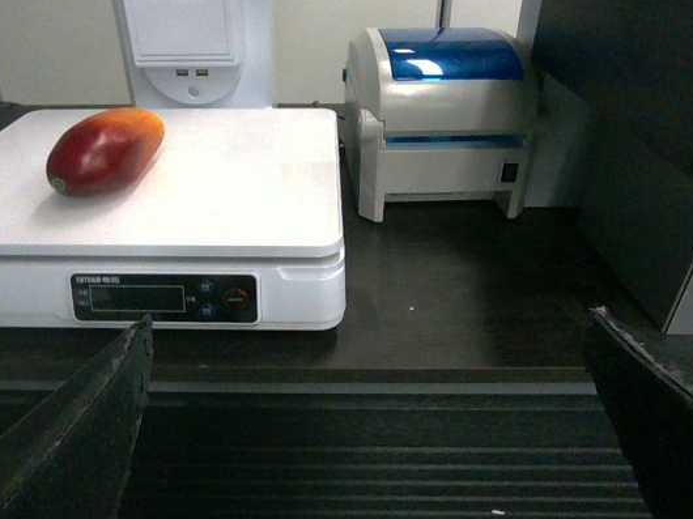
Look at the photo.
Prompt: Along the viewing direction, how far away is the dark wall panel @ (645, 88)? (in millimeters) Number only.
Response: 324

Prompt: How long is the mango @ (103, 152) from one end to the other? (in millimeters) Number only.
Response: 95

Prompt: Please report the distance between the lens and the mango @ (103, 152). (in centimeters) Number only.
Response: 39.0

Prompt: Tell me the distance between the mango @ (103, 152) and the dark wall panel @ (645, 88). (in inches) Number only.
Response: 14.4

